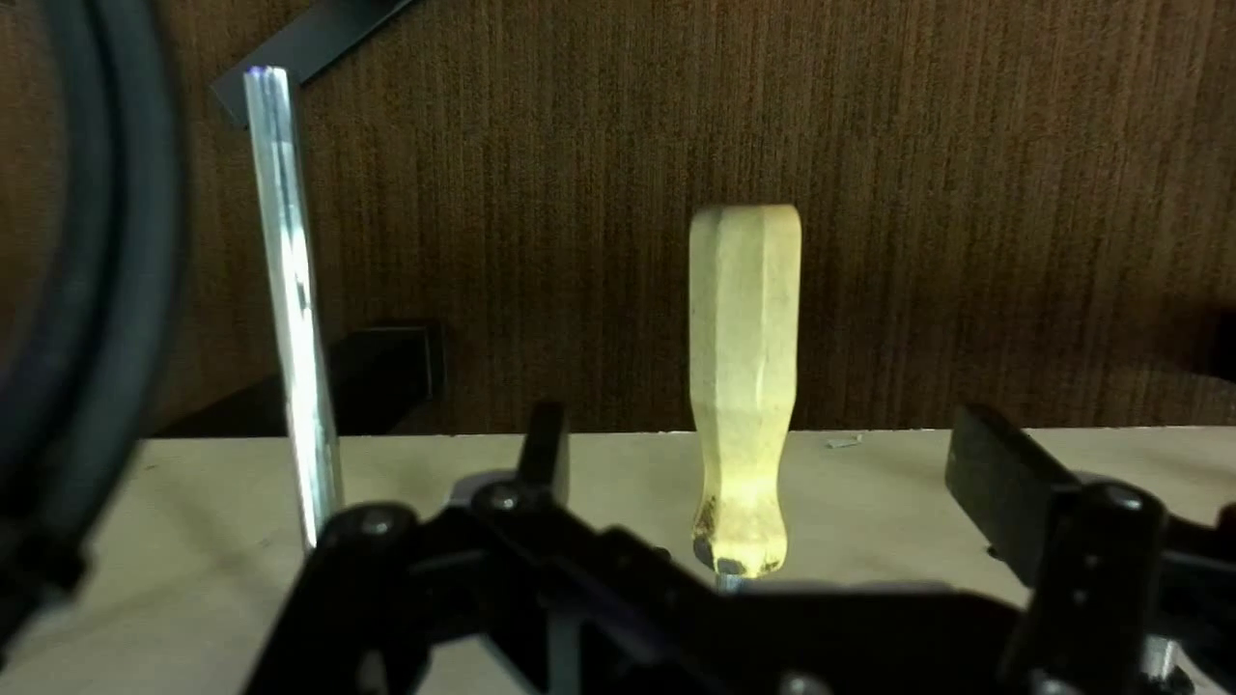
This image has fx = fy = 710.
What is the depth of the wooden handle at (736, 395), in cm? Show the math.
Physical size ~ 3.3 cm
Edges: (689, 395), (796, 395)
Size in the image = 796 - 689 = 107 px
Distance from the camera = focal length * physical size / size in the image = 710 * 3.3 / 107 = 21.9 cm
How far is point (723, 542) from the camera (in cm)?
23.0
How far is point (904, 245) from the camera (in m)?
1.04
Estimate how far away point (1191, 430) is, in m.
0.51
